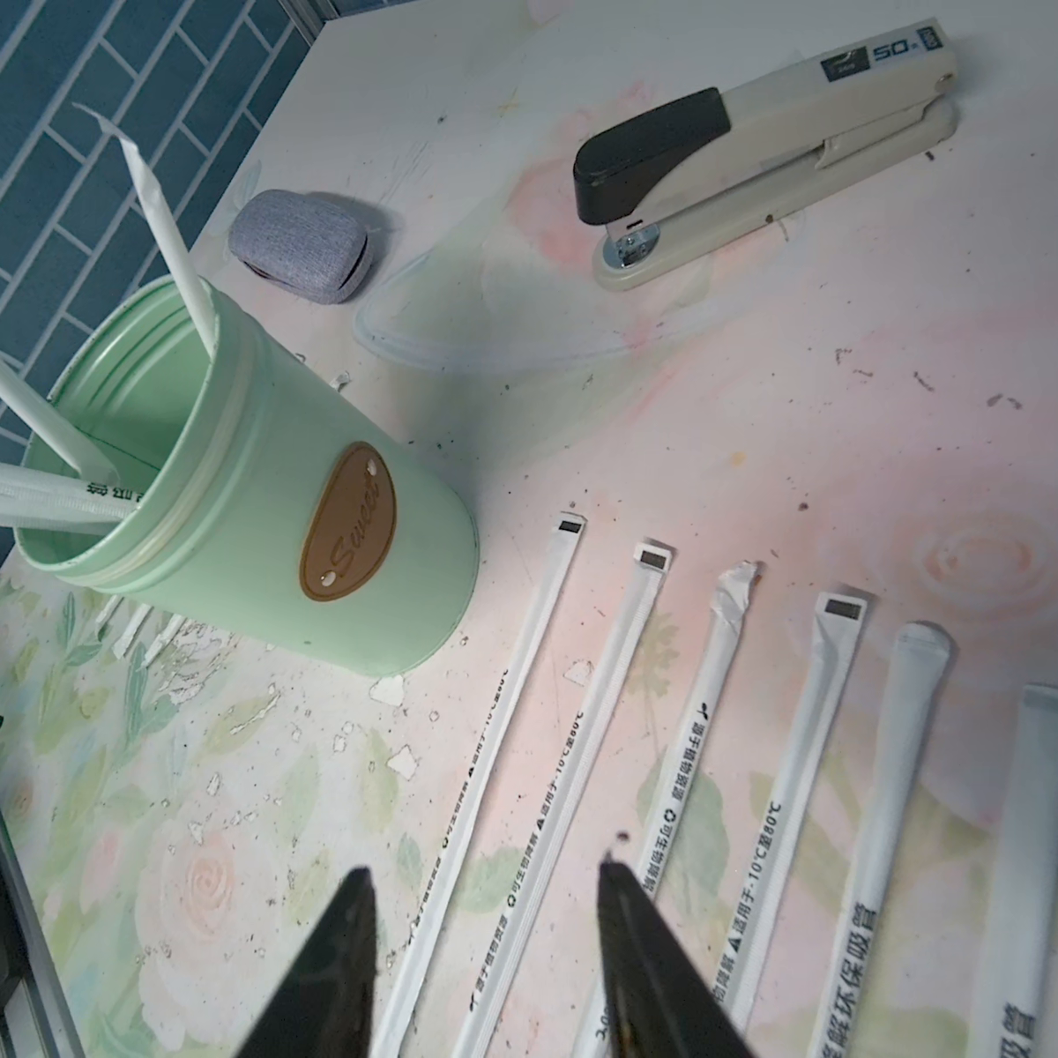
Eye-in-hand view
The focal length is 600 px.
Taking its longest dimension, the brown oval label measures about 57 mm.
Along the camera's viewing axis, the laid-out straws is 192 mm out.
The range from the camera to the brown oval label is 219 mm.
